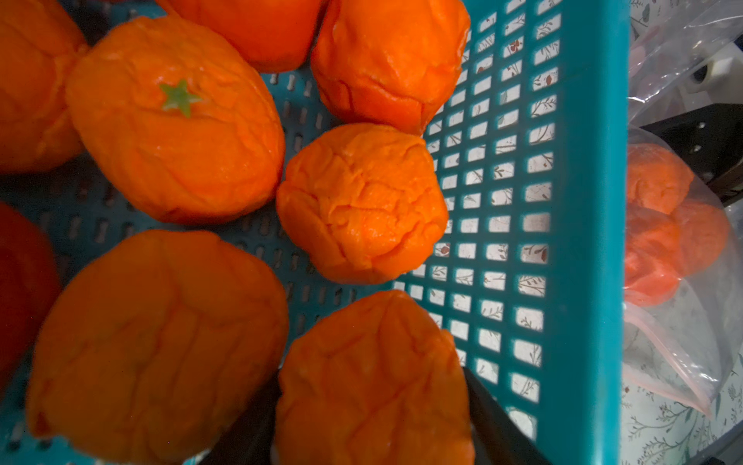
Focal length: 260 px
In this image, the bag at pixel (669, 249) sits on the gripper's right.
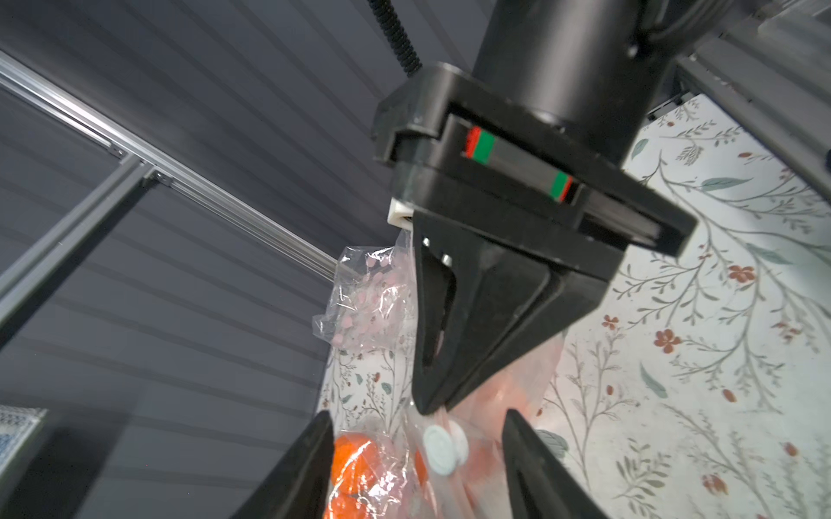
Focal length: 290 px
In this image, the orange at pixel (356, 451) sits on the gripper's left.
